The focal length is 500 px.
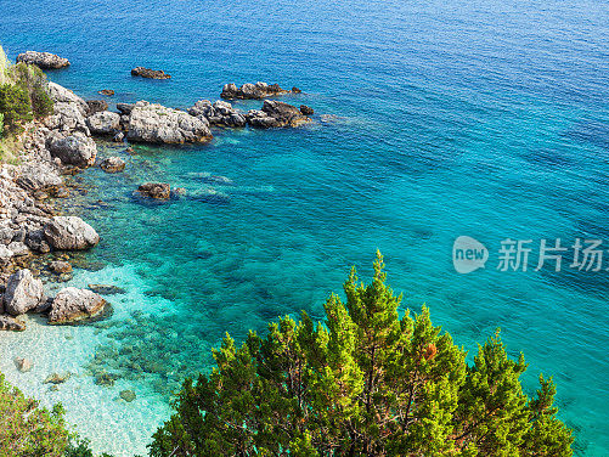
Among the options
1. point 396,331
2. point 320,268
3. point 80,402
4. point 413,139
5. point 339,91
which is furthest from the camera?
point 339,91

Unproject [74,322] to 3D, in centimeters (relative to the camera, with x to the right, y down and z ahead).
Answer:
(-1429, 585, 2923)

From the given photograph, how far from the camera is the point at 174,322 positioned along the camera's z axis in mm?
31409

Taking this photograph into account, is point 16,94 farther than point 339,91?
No

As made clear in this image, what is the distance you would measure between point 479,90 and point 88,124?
56.8m

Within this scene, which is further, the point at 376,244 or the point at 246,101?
the point at 246,101

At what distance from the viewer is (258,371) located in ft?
55.3

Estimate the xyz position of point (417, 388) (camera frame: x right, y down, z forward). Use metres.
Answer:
(3.18, 4.61, 14.72)

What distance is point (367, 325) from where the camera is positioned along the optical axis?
48.5 ft

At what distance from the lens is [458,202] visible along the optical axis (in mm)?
51836

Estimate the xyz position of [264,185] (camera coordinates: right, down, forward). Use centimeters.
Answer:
(-425, -437, 5127)

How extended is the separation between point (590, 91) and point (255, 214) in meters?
58.8

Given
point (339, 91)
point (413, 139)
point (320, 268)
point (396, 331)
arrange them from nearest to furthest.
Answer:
point (396, 331)
point (320, 268)
point (413, 139)
point (339, 91)

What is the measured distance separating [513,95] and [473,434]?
72.9 metres

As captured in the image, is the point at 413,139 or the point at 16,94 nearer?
the point at 16,94

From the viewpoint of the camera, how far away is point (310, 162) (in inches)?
2266

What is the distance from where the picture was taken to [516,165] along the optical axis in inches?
2338

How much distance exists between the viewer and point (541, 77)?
8489 cm

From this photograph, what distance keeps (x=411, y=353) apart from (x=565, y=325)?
26671 millimetres

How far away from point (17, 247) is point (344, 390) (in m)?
29.5

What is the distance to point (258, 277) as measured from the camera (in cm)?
3751

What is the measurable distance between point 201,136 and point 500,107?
1663 inches

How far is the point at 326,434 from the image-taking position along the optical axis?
14.3 metres
